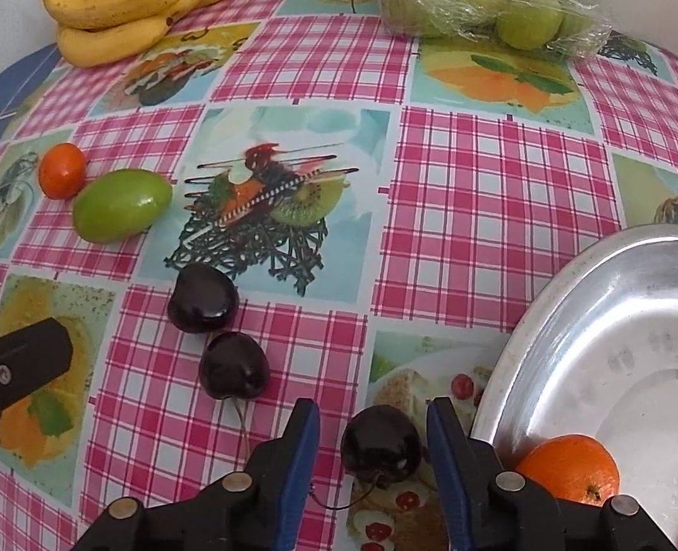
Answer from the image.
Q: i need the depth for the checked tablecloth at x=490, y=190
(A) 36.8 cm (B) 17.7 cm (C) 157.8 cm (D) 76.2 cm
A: B
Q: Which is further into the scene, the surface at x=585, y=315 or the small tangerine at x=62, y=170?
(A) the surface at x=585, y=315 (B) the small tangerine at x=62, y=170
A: B
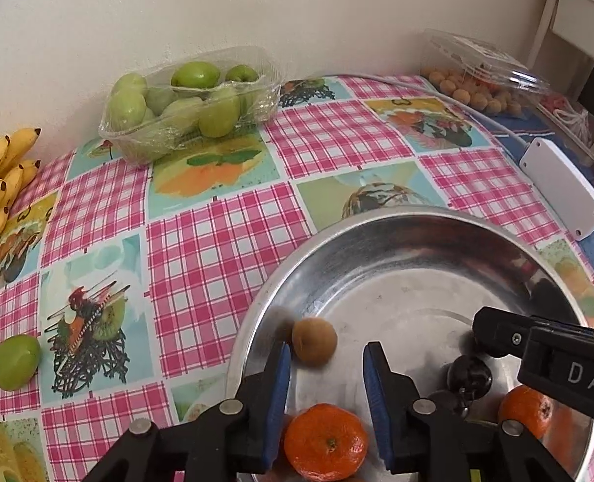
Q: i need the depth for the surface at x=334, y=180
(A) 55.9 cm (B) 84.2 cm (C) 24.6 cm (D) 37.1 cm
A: C
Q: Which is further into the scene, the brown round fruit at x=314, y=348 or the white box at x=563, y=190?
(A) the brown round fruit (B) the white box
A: B
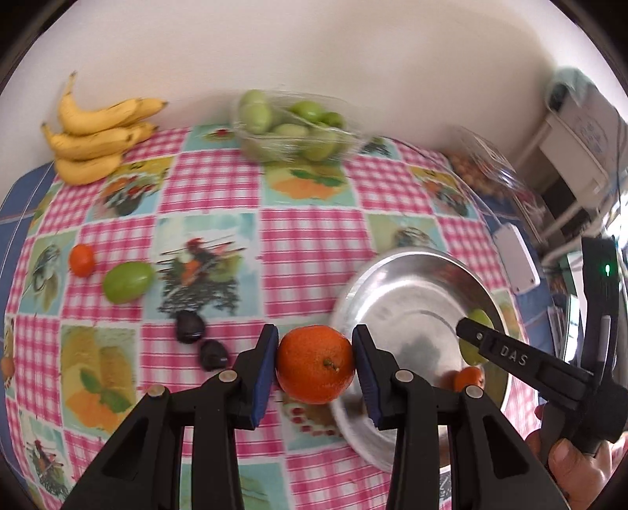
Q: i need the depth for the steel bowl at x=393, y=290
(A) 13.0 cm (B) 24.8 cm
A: B
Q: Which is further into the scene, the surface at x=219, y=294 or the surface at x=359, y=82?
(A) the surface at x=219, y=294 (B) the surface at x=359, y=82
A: B
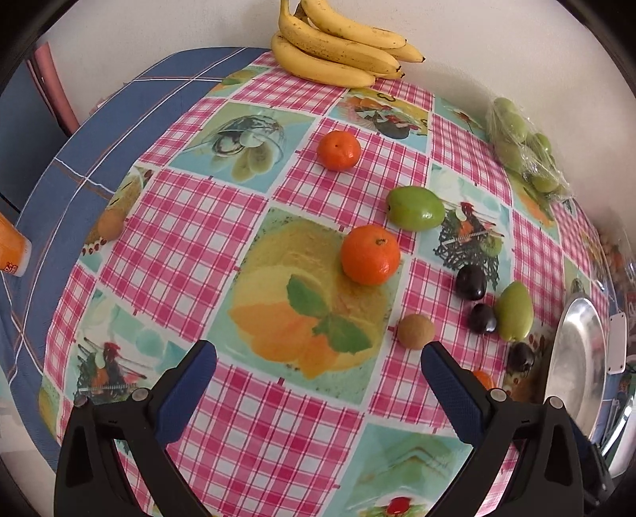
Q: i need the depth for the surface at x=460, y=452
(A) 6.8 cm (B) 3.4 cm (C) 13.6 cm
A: C
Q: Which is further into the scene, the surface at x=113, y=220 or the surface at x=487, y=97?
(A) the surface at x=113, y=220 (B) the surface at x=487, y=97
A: B
